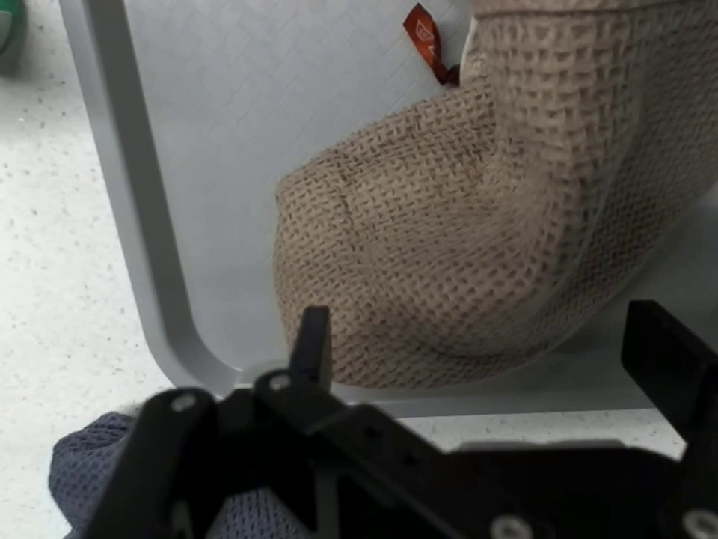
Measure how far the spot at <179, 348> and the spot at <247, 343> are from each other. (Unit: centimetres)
Looks like 3.4 centimetres.

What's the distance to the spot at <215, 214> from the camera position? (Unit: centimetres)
About 27.0 centimetres.

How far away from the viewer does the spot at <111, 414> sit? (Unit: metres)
Its depth is about 0.293 metres.

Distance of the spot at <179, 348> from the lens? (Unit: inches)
Looks like 11.3 inches.

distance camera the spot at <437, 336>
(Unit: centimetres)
Roughly 18.0 centimetres.

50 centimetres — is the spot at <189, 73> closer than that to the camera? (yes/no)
yes

